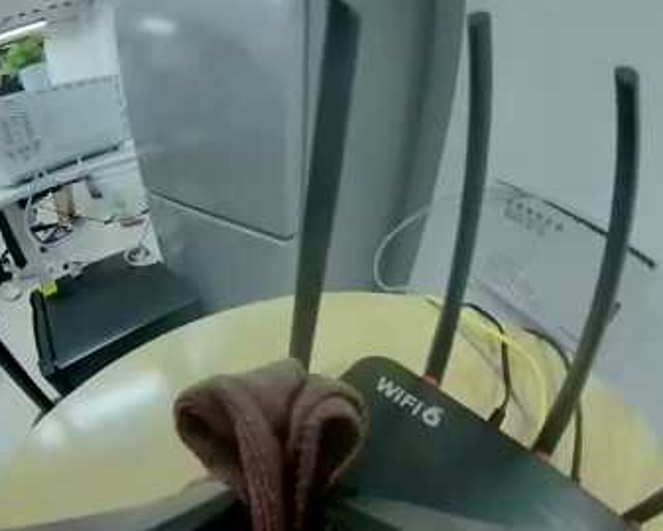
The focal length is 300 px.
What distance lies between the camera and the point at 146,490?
116 mm

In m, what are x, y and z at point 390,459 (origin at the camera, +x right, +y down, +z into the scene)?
(0.030, 0.087, 0.118)

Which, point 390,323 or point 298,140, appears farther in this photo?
point 298,140

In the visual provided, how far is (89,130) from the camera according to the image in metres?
0.739

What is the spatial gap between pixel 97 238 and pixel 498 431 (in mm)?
2612

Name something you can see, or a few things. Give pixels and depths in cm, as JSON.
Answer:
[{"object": "router", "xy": [498, 474], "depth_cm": 11.5}, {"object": "cloth", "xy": [274, 423], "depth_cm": 8.2}, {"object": "antennas", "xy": [325, 172], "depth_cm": 11.0}]

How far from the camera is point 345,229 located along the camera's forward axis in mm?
631

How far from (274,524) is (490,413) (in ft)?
0.630

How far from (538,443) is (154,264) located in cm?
86.9

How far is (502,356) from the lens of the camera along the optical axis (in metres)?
0.241

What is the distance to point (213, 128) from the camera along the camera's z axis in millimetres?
458

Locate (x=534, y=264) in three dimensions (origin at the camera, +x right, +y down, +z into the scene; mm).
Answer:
(345, -15, 476)

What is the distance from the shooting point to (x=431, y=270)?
2.134 ft

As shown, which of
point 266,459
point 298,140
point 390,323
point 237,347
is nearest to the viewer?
point 266,459

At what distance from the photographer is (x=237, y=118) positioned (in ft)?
1.397

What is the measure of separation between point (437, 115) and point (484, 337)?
64.8 cm

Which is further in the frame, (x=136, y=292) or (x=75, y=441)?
(x=136, y=292)

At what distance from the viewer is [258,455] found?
0.237ft
